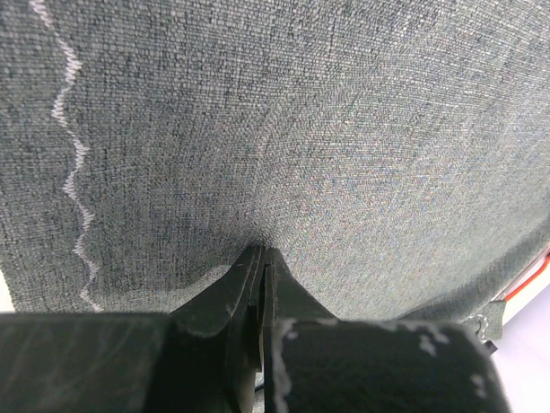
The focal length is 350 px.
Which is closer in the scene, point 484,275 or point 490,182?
point 490,182

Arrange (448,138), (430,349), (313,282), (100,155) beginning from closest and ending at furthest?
(430,349) → (100,155) → (448,138) → (313,282)

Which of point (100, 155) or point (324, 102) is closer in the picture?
point (100, 155)

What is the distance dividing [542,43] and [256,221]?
0.14m

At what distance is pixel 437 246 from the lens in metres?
0.24

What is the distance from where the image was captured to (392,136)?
14.0cm

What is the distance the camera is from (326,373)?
30 millimetres

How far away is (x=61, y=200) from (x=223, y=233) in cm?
5.4

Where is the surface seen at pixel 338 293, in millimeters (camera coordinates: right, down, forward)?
(38, 52, 211)

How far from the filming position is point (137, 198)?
0.10 m

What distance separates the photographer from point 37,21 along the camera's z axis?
2.65 inches

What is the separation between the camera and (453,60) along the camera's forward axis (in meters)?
0.13

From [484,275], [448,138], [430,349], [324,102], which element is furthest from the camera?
[484,275]

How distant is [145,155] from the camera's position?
95 millimetres

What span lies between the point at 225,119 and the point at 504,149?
0.17m

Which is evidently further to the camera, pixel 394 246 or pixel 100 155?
pixel 394 246

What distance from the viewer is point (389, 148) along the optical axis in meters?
0.14

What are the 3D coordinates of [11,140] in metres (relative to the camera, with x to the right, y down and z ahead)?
(-0.059, -0.015, 0.078)

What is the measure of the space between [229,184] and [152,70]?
0.04m

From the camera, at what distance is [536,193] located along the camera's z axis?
26.5 centimetres

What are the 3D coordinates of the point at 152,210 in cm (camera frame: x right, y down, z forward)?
(-3.8, 0.1, 10.8)

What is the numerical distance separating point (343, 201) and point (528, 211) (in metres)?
0.22

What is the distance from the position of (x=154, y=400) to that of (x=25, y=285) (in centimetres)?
9.6
